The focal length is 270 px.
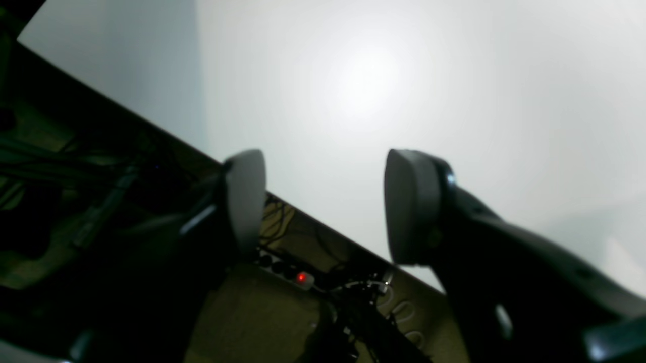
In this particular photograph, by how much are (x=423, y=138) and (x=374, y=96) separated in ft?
0.174

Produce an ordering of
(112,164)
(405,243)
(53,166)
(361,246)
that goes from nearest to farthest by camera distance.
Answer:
(405,243) → (361,246) → (53,166) → (112,164)

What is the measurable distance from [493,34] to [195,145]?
0.275m

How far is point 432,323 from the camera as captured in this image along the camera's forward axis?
0.940 metres

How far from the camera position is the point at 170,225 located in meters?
0.067

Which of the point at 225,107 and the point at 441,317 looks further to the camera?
the point at 441,317

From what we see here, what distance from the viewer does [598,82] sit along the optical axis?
0.256 meters

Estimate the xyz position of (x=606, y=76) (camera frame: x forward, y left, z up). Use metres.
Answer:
(0.259, -0.268, 0.104)

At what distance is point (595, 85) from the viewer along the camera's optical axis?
0.255 m

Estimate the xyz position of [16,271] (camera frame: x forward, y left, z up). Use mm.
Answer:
(769, 899, -253)

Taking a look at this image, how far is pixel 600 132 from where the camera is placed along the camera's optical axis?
0.248m

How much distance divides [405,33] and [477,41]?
0.225 ft

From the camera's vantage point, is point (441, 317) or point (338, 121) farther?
point (441, 317)

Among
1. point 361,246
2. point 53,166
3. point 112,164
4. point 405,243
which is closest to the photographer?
point 405,243

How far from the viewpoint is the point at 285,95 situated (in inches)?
8.45

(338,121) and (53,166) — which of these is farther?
(53,166)

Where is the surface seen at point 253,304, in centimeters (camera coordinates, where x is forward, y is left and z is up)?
(87.5, 23.9, -38.4)

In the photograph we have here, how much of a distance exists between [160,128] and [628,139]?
407 mm

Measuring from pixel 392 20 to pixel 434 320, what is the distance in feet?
3.229

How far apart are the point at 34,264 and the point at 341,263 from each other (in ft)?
2.995

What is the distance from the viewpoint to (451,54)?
239mm

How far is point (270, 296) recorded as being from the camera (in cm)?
88.5

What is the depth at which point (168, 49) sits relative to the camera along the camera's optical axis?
20.7cm
